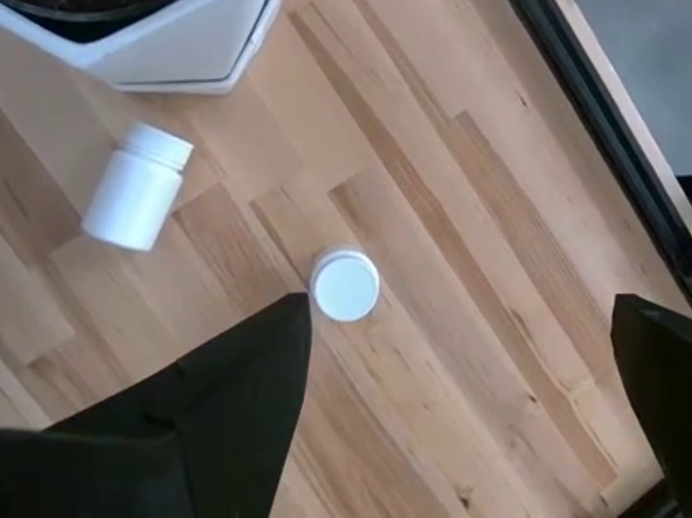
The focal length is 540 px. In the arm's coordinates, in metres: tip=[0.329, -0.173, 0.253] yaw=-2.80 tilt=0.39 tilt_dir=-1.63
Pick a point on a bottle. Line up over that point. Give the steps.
Bottle: pixel (136, 193)
Going straight down, the gripper lands at: (373, 249)
Error right in the picture ≈ -0.140 m
Error up in the picture ≈ 0.034 m
Picture right, in the arm's axes = (cos(yaw), sin(yaw)) = (cos(-2.80), sin(-2.80)) = (-0.942, -0.335)
Picture up, in the arm's axes = (-sin(yaw), cos(yaw)) = (0.335, -0.942)
Move = error right · picture right + error up · picture up = -0.140 · (-0.942, -0.335) + 0.034 · (0.335, -0.942) = (0.143, 0.015) m
Goal = tip + move = (0.329, -0.173) + (0.143, 0.015) = (0.472, -0.158) m
Distance to move = √(0.143² + 0.015²) = 0.144 m
Lined up already (within 0.02 m)? 0.144 ≥ 0.02, so no
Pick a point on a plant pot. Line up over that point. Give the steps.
Plant pot: pixel (175, 45)
Going straight down, the gripper lands at: (373, 249)
Error right in the picture ≈ -0.102 m
Error up in the picture ≈ 0.102 m
Picture right, in the arm's axes = (cos(yaw), sin(yaw)) = (cos(-2.80), sin(-2.80)) = (-0.942, -0.335)
Picture up, in the arm's axes = (-sin(yaw), cos(yaw)) = (0.335, -0.942)
Move = error right · picture right + error up · picture up = -0.102 · (-0.942, -0.335) + 0.102 · (0.335, -0.942) = (0.130, -0.062) m
Goal = tip + move = (0.329, -0.173) + (0.130, -0.062) = (0.459, -0.235) m
Distance to move = √(0.130² + (-0.062)²) = 0.144 m
Lined up already (within 0.02 m)? 0.144 ≥ 0.02, so no
